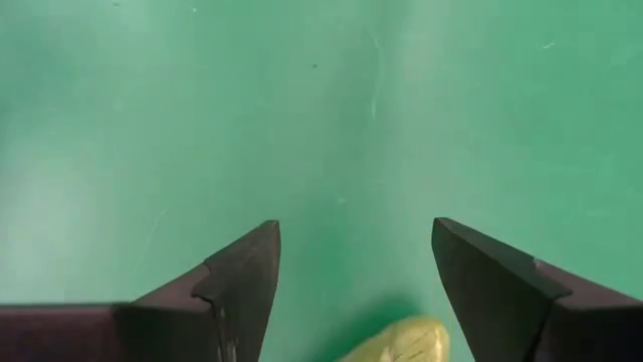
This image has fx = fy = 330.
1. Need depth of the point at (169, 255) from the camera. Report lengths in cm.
20.7 cm.
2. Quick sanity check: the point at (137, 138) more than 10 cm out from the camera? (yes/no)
Yes.
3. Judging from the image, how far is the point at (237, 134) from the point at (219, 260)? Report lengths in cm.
15.3 cm.
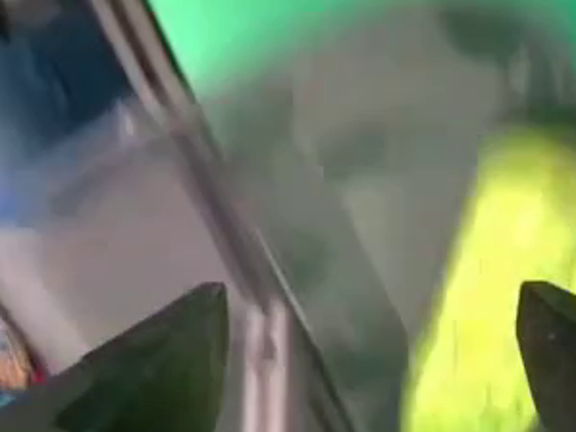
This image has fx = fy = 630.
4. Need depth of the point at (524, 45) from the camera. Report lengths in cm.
17.7 cm.
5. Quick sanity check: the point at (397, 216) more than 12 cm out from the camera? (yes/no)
Yes.
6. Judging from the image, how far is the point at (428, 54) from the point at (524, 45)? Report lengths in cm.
2.9 cm.
